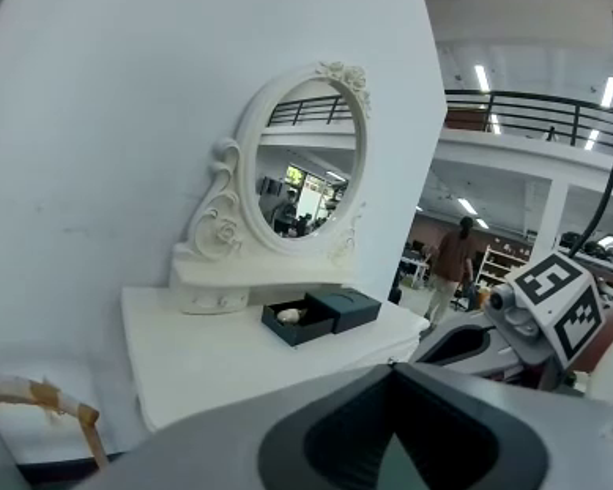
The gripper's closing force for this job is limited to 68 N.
Which of the box at 289,328 and the surface at 440,129 is at the front, depth-wise?
The box at 289,328.
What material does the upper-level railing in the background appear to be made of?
The railing appears to be made of metal.
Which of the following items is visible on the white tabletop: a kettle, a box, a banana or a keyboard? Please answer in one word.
Box
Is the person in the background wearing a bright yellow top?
No, the person is wearing a reddish-brown top.
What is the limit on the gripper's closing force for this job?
68 N
